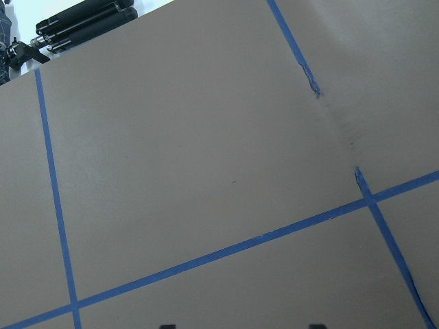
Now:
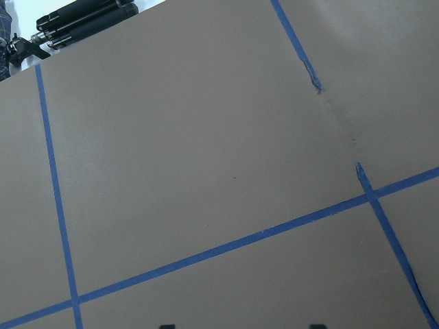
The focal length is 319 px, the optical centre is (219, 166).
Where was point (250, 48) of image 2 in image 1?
[248, 52]
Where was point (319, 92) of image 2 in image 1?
[317, 97]
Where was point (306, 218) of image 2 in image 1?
[305, 223]
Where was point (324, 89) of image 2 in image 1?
[323, 93]
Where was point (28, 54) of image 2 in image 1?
[28, 58]
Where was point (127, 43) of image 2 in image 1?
[126, 47]
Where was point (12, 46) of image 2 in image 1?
[12, 50]
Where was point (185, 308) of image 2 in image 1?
[184, 313]
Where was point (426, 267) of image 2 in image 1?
[425, 272]
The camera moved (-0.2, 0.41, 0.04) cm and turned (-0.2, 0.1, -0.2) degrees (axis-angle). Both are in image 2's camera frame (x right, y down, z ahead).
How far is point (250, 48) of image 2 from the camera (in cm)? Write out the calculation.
Match in image 1: (248, 52)
Lens distortion: small
Corrected for the turn = (248, 52) rotated by (0.2, -0.1, 0.2) degrees = (248, 51)
Parallax in y = 51 - 48 = 3 px, too small to triangulate
Depth ≈ 46.0 cm
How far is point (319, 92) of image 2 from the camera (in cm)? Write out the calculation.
Match in image 1: (317, 97)
Lens distortion: small
Corrected for the turn = (317, 97) rotated by (0.2, -0.1, 0.2) degrees = (317, 96)
Parallax in y = 96 - 92 = 4 px, too small to triangulate
Depth ≈ 41.9 cm
